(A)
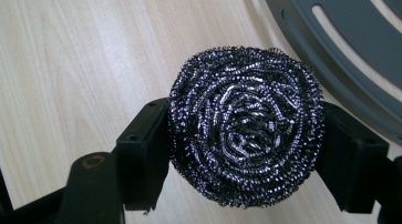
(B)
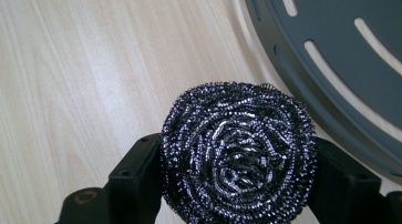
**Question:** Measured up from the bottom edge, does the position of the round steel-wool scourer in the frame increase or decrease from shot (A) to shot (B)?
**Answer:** Decrease.

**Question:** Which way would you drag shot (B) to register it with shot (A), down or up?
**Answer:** Up.

